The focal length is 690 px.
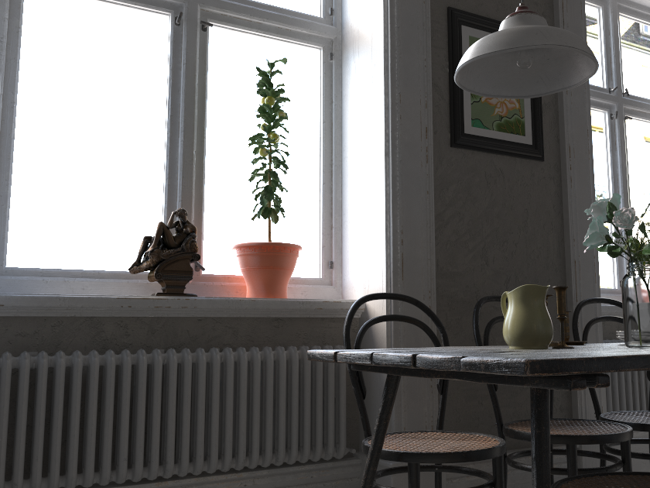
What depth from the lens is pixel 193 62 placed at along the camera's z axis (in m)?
2.77

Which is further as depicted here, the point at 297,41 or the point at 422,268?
the point at 297,41

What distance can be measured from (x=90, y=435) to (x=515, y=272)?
1.76 m

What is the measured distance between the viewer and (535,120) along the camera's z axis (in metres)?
3.04

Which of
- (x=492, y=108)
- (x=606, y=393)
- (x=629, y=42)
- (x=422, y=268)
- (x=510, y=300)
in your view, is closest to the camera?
(x=510, y=300)

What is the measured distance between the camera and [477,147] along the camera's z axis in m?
2.88

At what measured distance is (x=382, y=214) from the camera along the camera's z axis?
8.73 ft

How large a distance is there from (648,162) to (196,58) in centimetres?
832

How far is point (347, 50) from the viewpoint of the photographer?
3.03 m

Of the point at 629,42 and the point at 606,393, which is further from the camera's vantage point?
the point at 629,42

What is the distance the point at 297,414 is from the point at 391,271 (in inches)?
24.8

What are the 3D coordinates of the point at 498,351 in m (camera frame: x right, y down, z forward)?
(0.41, 0.25, 1.60)

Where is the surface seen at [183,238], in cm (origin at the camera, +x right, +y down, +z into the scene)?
(-51, -2, 253)

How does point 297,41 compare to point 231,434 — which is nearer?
point 231,434

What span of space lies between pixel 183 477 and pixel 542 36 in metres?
1.82

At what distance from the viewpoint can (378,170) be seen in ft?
8.91

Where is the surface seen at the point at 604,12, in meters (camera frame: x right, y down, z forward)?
(1.67, -1.38, 3.95)

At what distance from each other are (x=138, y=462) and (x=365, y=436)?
730 millimetres

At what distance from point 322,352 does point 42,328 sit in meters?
0.99

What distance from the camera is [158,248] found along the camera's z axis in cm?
249

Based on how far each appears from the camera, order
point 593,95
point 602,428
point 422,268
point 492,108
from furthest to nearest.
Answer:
point 593,95 > point 492,108 > point 422,268 > point 602,428

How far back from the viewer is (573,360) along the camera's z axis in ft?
3.98

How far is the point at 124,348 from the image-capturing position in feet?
7.83
